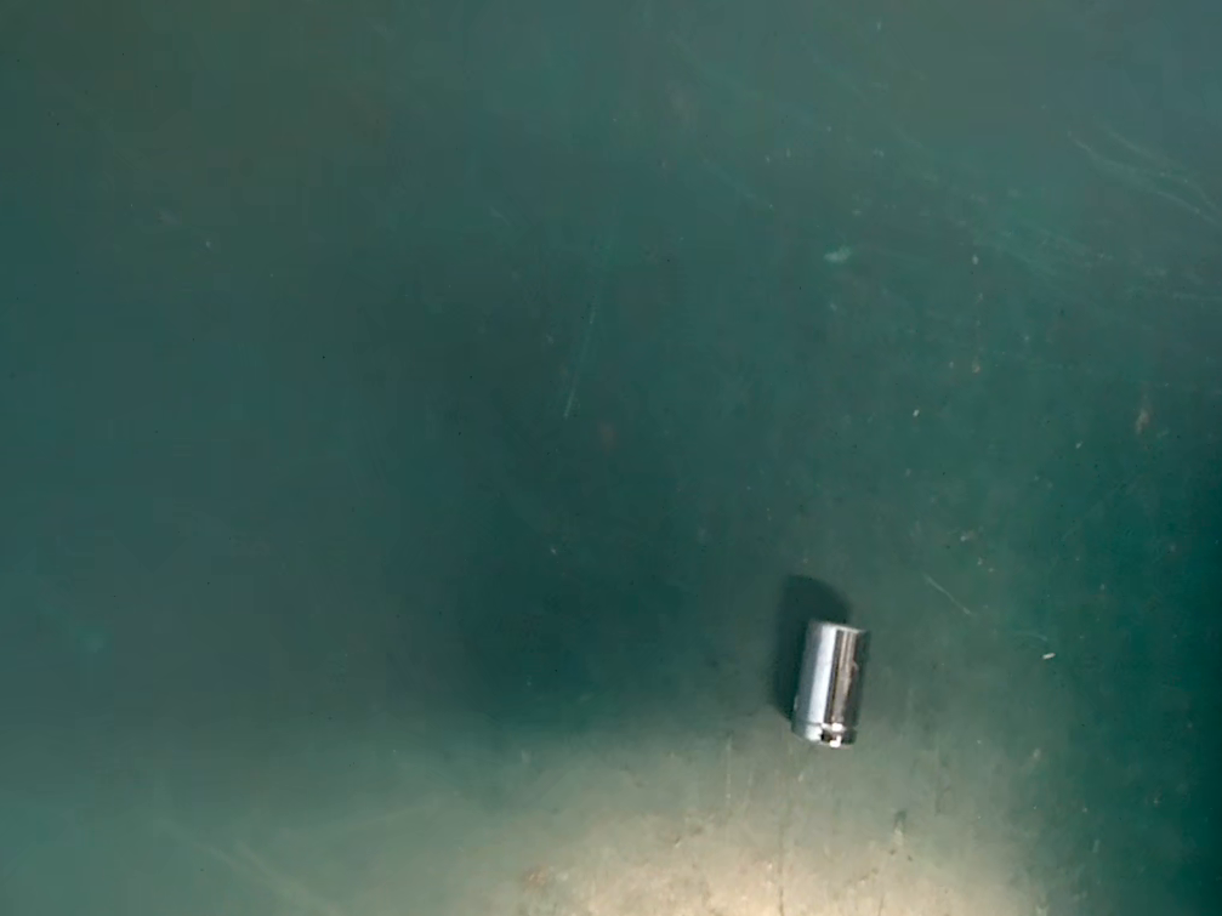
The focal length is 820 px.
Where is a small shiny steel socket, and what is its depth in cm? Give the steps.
Pixel: (836, 644)
Opposite edges: (821, 744), (836, 624)
Size in pixels = √((836 - 821)² + (744 - 624)²) = 121 px
Real size ≈ 2.1 cm
Depth = focal length × real size / size in pixels = 820 × 2.1 / 121 = 14.2 cm
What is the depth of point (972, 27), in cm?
15.3
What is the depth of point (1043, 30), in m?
0.15
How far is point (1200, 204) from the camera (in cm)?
16.3
